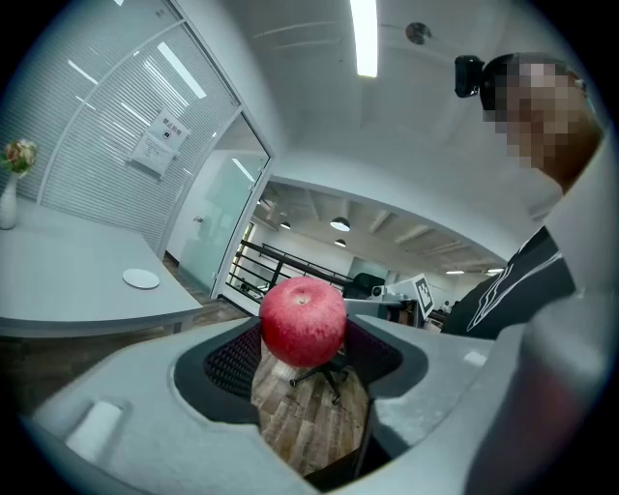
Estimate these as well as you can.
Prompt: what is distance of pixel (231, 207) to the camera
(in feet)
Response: 6.7 feet

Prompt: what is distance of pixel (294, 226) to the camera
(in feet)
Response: 21.2 feet

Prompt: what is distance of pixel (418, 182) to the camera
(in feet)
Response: 5.7 feet

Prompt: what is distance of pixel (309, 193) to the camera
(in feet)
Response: 15.8 feet

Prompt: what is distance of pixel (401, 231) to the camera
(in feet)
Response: 16.6 feet

